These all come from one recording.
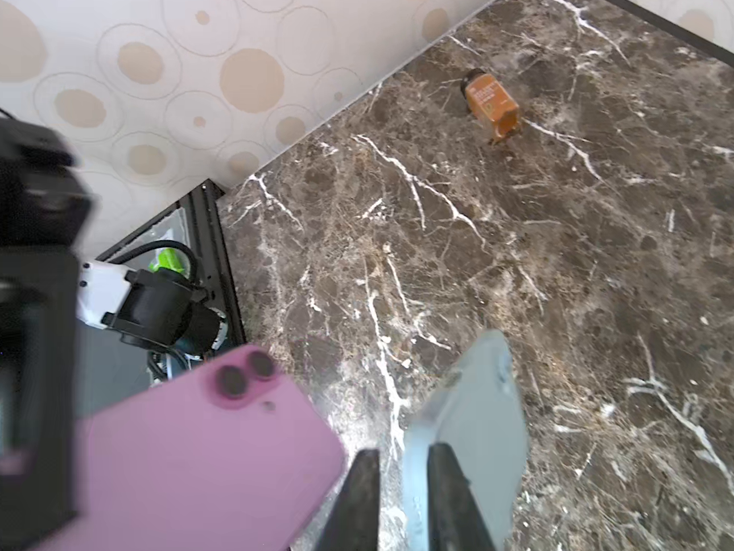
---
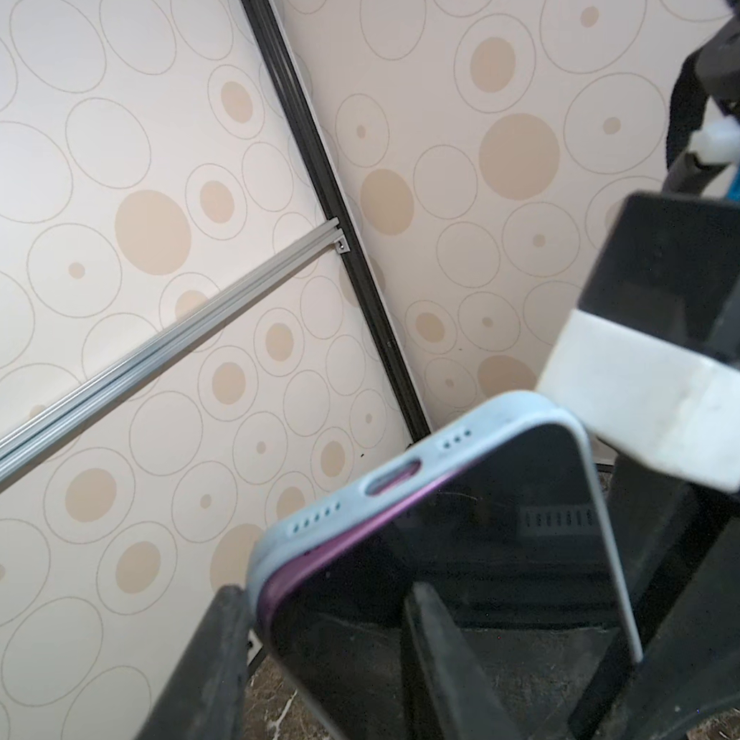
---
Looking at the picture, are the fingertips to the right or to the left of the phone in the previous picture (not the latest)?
right
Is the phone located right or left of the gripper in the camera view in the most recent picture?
right
